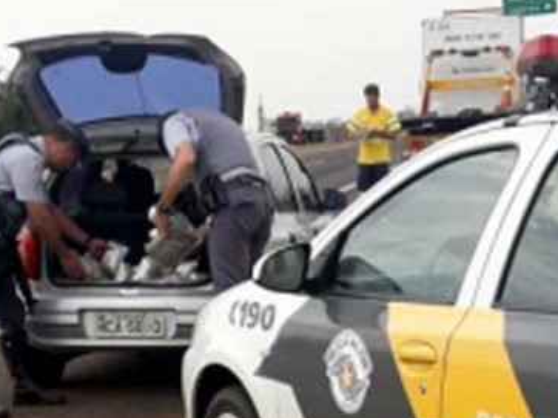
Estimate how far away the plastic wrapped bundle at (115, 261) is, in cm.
807.0
